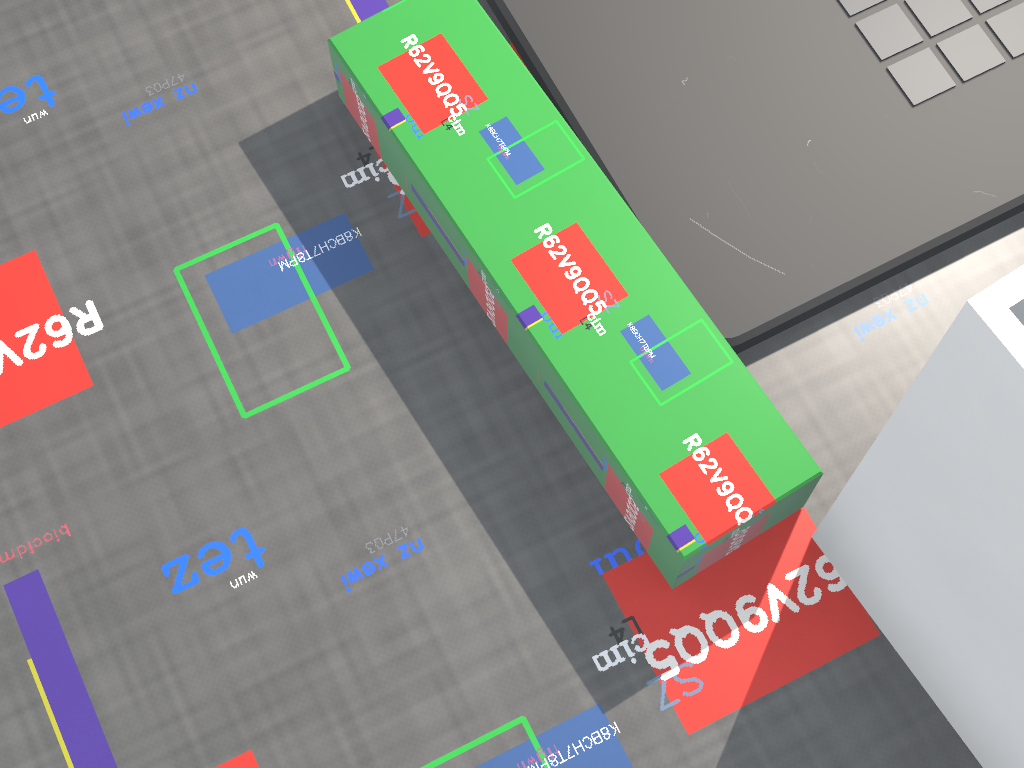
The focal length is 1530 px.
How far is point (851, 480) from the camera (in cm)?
39.6
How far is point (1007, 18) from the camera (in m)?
0.497
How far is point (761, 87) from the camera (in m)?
0.490
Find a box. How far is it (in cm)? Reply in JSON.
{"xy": [573, 284], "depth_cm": 44.1}
